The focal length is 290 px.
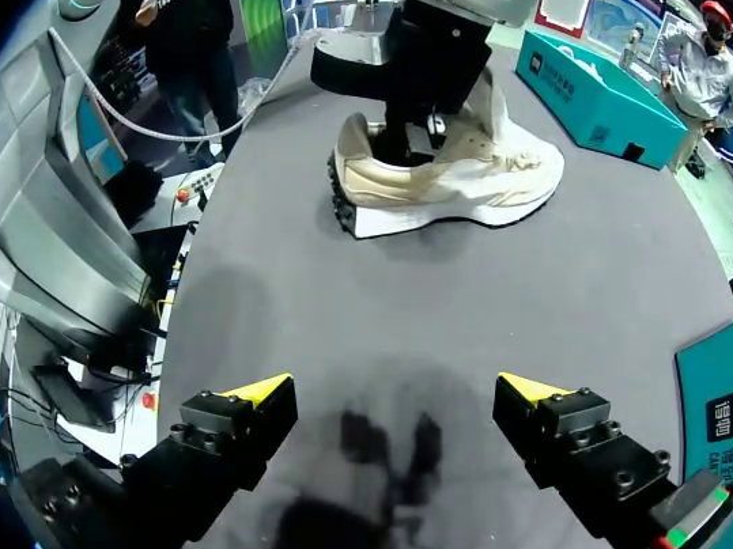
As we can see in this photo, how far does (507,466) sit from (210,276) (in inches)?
13.84

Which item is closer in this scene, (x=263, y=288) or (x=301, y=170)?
(x=263, y=288)

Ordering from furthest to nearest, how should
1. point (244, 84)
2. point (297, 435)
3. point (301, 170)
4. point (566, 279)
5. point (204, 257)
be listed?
1. point (244, 84)
2. point (301, 170)
3. point (204, 257)
4. point (566, 279)
5. point (297, 435)

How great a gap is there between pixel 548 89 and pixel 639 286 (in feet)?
1.52

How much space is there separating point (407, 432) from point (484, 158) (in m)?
0.25

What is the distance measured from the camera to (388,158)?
250mm

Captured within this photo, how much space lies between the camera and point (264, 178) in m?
0.36

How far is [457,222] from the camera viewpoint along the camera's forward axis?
30.6cm

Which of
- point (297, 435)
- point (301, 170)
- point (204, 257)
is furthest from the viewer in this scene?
point (301, 170)

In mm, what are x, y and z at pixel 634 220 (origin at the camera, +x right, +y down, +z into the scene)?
(420, -87, 302)

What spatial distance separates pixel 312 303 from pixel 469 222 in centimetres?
19.2

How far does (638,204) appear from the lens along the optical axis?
318 mm

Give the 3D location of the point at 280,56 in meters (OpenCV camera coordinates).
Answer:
(-1.032, -2.428, 2.447)

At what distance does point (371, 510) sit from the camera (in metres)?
0.17

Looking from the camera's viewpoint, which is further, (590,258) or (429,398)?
(590,258)

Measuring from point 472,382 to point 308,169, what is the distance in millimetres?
321

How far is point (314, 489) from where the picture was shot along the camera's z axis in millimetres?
185

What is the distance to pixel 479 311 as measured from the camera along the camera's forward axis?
0.25 m

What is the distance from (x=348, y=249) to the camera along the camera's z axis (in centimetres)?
29.6

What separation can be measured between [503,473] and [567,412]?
187 millimetres

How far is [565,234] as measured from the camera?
0.961ft

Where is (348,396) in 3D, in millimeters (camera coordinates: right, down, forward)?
(-16, 101, 225)

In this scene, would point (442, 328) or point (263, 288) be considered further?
point (263, 288)
